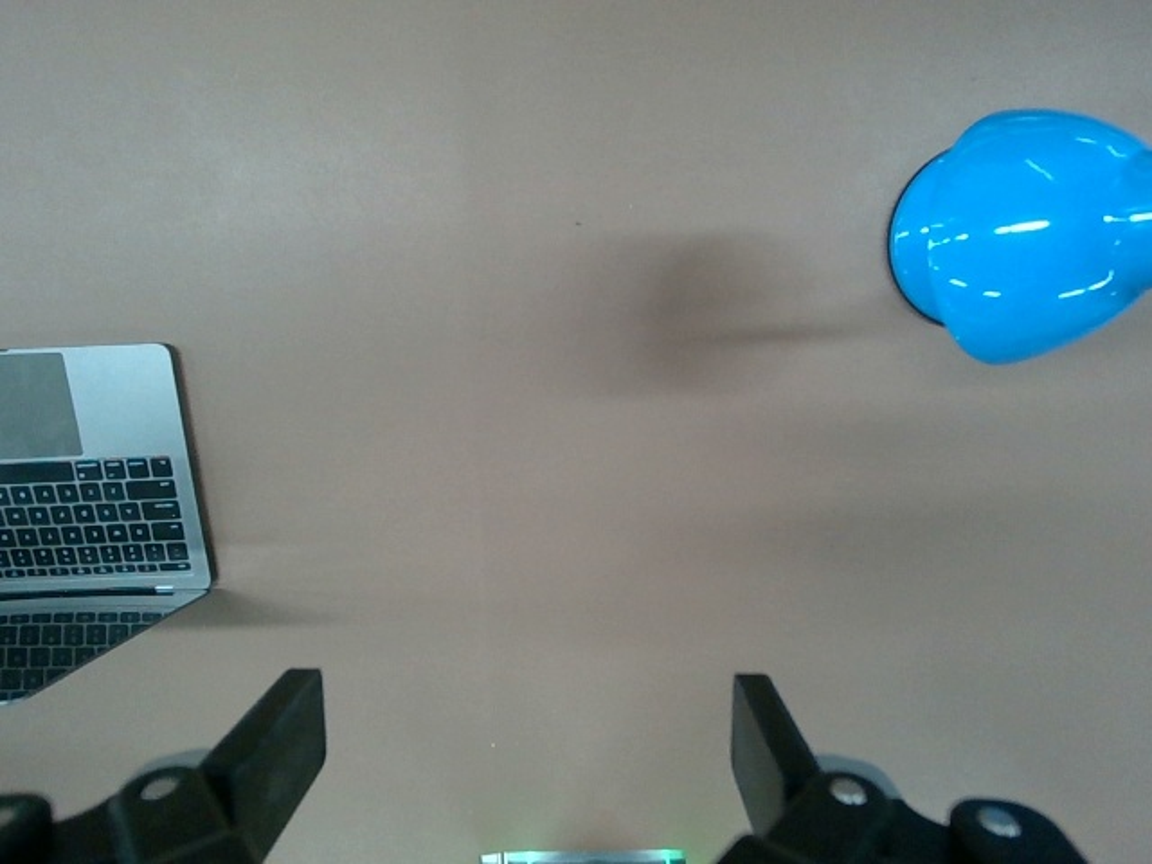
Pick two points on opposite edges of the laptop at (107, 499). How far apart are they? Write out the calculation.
Physical size ≈ 24.3 cm
Endpoints: (107, 346), (107, 650)
Apparent size = 650 − 346 = 304 px
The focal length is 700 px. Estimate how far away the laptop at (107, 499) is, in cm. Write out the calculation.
Distance from the camera = focal length × physical size ÷ apparent size = 700 × 24.3 ÷ 304 = 56.0 cm
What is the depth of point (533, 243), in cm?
53.8
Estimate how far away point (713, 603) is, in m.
0.606
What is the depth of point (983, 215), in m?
0.306
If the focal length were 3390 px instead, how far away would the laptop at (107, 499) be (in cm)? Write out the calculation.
Distance from the camera = focal length × physical size ÷ apparent size = 3390 × 24.3 ÷ 304 = 271.0 cm
